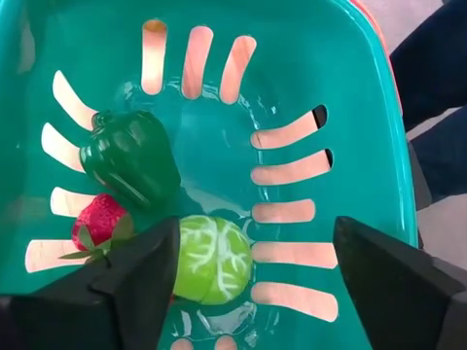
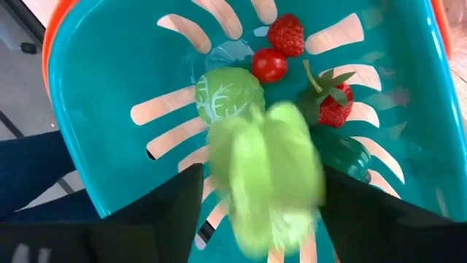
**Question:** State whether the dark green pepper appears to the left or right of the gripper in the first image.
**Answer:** left

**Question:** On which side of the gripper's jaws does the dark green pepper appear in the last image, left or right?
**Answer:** right

